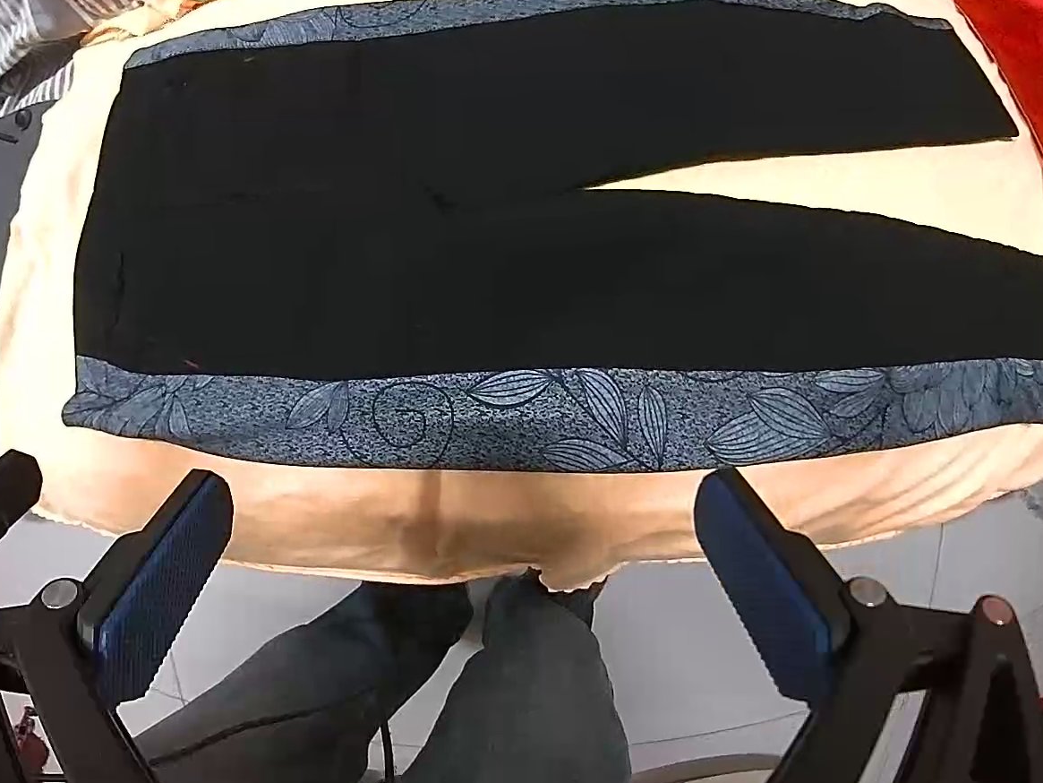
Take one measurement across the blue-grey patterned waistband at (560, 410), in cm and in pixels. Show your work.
Physical size ≈ 5.1 cm
Edge pixels: (560, 369), (560, 470)
Apparent size = 470 - 369 = 101 px
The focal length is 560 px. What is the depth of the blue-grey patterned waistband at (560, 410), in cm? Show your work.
Depth = focal length * physical size / apparent size = 560 * 5.1 / 101 = 28.3 cm
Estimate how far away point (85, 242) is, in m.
0.363
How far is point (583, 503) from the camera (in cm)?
27.0
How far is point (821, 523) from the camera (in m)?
0.250
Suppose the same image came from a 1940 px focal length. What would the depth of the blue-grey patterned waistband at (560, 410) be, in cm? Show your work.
Depth = focal length * physical size / apparent size = 1940 * 5.1 / 101 = 98.0 cm
